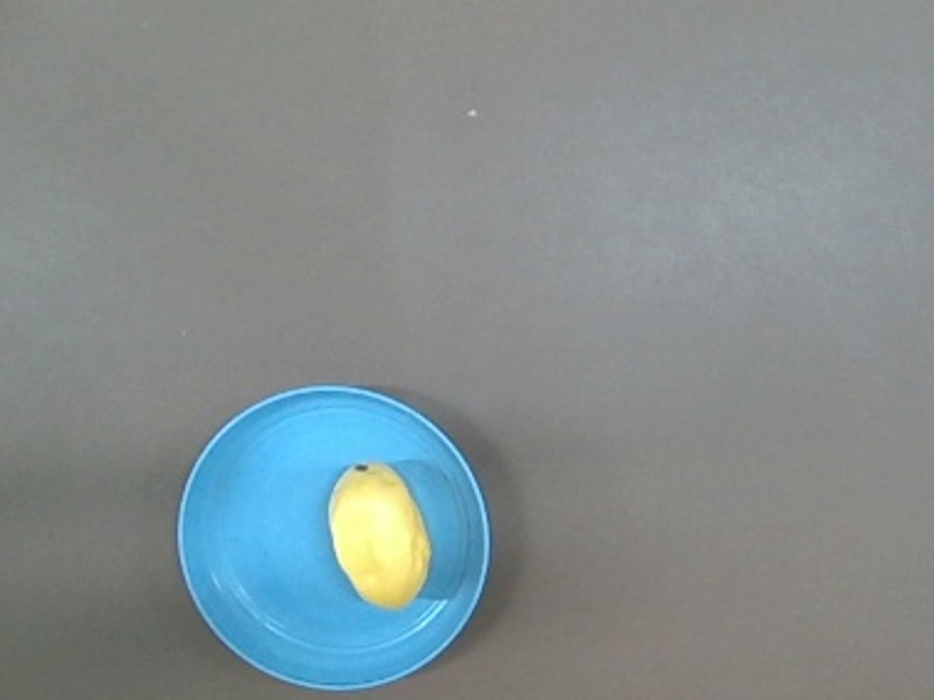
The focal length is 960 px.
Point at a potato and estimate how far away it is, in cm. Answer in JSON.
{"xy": [384, 535], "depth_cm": 56.2}
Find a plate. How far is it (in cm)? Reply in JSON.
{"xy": [258, 572], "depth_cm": 62.2}
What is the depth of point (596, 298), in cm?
60.9
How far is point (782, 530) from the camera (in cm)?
62.8
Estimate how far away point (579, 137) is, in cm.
59.6
